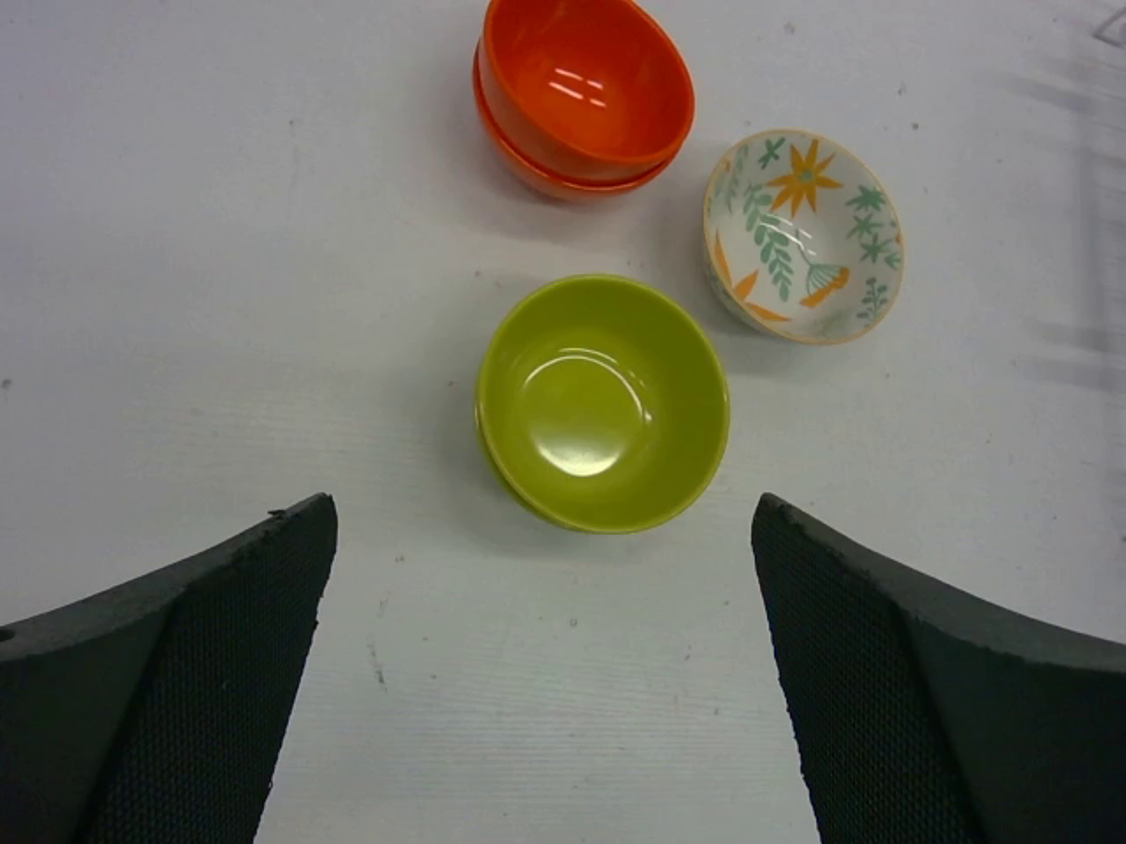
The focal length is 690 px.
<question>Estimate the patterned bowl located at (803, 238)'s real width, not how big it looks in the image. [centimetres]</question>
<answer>10.8 cm.</answer>
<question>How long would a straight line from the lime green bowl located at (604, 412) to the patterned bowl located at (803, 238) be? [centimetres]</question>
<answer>17.5 cm.</answer>
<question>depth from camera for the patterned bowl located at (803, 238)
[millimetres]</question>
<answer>410 mm.</answer>
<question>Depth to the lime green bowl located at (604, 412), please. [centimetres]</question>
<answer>34.2 cm.</answer>
